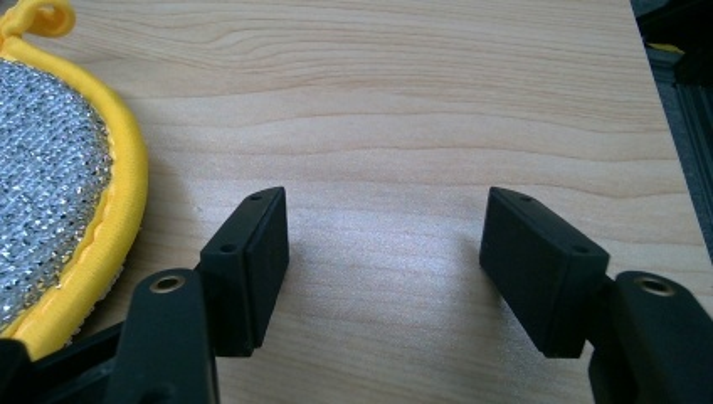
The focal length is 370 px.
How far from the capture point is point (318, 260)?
0.108 metres

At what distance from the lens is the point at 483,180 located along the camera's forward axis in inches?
4.77

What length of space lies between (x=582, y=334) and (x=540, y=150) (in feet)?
0.249

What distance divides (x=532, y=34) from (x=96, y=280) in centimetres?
18.0

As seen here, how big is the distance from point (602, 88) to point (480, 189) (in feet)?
0.239

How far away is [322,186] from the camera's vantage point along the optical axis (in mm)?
120

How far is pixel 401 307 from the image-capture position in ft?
0.331

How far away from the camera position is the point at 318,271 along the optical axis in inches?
4.17

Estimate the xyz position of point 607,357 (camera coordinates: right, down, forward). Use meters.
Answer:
(0.043, 0.027, 0.062)

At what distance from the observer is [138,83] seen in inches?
5.65

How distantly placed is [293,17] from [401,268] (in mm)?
124

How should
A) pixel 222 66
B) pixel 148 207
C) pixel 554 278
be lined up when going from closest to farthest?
pixel 554 278, pixel 148 207, pixel 222 66

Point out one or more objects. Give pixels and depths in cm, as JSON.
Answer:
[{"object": "scrubber", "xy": [58, 194], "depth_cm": 8.6}]

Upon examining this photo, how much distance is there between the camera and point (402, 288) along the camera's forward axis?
0.103 metres

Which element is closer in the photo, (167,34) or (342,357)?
(342,357)

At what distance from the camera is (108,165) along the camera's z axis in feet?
0.312

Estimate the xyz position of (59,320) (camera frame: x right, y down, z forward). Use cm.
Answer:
(-6.3, 2.5, 7.7)

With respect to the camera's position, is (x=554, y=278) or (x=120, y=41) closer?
(x=554, y=278)
